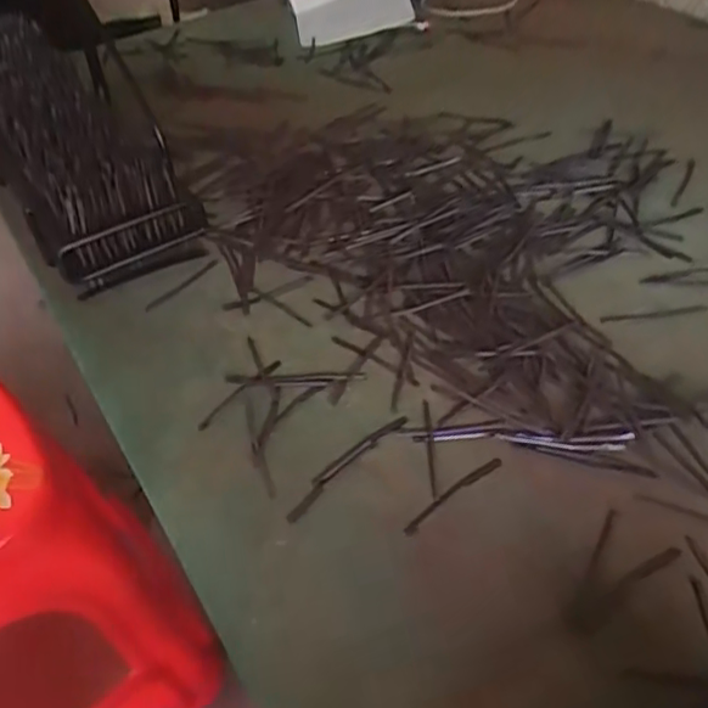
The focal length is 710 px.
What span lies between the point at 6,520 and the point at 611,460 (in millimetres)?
603

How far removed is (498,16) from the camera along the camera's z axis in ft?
3.468

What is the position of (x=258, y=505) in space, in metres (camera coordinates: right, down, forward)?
(-0.072, 0.115, 0.536)

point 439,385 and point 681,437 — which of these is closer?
point 681,437

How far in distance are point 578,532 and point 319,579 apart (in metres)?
0.187

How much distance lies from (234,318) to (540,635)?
16.17 inches

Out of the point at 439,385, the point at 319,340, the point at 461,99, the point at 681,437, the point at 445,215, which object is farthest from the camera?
the point at 461,99

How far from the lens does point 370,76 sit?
938 millimetres

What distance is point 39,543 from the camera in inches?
30.65

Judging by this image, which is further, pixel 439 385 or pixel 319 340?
pixel 319 340

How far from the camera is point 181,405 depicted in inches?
24.81

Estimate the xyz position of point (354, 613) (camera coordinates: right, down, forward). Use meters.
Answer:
(0.000, 0.177, 0.480)

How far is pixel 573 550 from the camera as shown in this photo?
1.619 feet

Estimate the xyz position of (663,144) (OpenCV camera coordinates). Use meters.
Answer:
(0.360, -0.244, 0.822)

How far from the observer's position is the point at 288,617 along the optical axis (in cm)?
48.3

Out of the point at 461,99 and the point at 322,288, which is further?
the point at 461,99

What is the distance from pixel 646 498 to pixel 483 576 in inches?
5.30

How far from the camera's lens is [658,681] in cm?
42.1

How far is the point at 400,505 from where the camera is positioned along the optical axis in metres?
0.529

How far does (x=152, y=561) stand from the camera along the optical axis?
1.005m

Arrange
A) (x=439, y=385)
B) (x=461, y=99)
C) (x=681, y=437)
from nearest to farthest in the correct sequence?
(x=681, y=437) < (x=439, y=385) < (x=461, y=99)

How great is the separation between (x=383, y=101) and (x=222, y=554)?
0.670 m

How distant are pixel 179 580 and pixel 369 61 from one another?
31.39 inches
